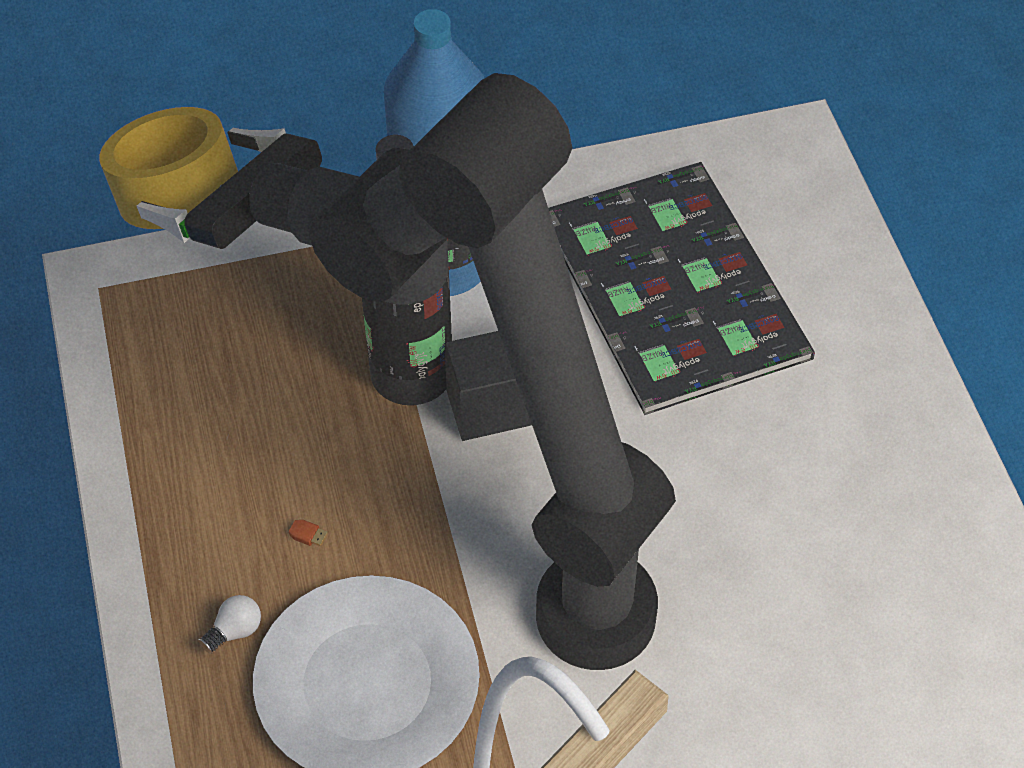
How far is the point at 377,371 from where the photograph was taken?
1670mm

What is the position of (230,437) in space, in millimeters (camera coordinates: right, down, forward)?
(-251, 48, 1672)

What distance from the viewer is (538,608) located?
1.539 metres

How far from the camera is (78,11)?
129.52 inches

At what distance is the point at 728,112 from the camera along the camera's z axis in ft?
10.341

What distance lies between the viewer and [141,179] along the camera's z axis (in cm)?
142.5

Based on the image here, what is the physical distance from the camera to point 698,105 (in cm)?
316.1

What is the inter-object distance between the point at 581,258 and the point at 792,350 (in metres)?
0.219

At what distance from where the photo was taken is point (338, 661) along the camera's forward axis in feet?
5.056

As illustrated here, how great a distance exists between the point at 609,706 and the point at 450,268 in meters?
0.730

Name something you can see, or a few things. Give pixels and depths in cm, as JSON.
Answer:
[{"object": "plate", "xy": [366, 675], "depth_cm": 153.4}, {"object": "bulb", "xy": [232, 622], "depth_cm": 153.2}]

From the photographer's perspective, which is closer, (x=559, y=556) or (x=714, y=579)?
(x=559, y=556)

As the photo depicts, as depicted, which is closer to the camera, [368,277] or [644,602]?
[368,277]

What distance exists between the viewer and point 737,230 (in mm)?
1793

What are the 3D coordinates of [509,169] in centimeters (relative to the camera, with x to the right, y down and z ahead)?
(-0.2, -13.3, 115.9)

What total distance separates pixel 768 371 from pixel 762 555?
0.193 m

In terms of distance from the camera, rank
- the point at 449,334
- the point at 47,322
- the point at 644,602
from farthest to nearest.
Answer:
1. the point at 47,322
2. the point at 449,334
3. the point at 644,602

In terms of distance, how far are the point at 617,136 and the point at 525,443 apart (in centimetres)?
153.3
